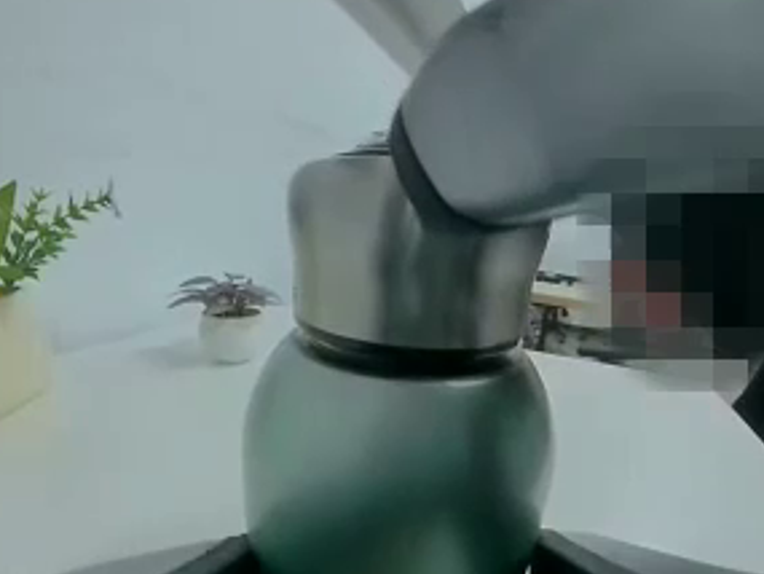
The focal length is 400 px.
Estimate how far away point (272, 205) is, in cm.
62.0
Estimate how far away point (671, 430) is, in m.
0.280
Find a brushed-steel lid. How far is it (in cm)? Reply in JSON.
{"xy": [379, 277], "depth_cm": 6.0}
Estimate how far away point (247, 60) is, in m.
0.496
